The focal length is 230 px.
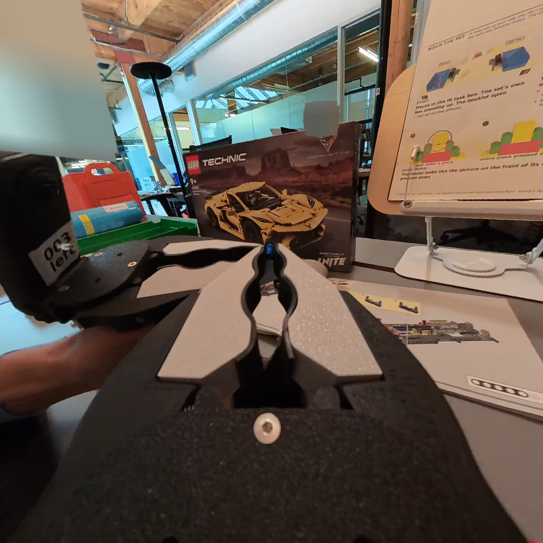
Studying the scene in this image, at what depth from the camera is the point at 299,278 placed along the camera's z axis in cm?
10.4

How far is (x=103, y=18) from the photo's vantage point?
3.375 m

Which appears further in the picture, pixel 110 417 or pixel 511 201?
pixel 511 201

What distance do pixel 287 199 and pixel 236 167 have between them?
5.18 inches

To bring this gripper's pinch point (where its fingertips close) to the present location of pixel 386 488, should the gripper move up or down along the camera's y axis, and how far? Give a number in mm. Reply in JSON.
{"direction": "down", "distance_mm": 55}

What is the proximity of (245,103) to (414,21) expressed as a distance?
3.174m

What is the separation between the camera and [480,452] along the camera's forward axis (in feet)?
0.576

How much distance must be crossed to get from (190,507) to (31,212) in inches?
6.51

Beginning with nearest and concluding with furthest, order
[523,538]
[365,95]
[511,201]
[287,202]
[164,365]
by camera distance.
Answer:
1. [523,538]
2. [164,365]
3. [511,201]
4. [287,202]
5. [365,95]

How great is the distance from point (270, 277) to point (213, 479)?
13.8 centimetres

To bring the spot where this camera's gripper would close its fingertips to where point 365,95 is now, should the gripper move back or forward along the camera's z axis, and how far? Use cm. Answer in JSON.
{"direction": "forward", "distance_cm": 392.9}

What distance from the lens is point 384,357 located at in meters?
0.069

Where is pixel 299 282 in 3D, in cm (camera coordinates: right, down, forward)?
(1.2, 0.5, 10.1)

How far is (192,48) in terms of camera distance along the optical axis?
3.833 m

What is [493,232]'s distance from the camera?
178.4cm

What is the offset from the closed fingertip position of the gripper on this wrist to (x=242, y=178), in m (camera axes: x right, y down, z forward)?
(-0.060, -0.180, 0.328)

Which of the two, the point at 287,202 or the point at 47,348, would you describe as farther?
the point at 287,202

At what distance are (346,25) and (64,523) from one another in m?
4.573

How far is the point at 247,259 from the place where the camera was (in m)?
0.117

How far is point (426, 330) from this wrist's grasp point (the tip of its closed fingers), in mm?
260

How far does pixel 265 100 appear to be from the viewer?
4.628m

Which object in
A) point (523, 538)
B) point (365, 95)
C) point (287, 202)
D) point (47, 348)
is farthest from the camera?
point (365, 95)

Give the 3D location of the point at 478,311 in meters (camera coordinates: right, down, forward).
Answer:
(0.283, 0.055, 0.311)

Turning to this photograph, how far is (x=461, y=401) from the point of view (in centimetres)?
21.1

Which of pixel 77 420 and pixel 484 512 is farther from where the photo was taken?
pixel 77 420

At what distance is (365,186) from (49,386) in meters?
2.996

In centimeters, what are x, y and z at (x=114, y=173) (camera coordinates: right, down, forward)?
(-84.9, -52.7, 123.0)
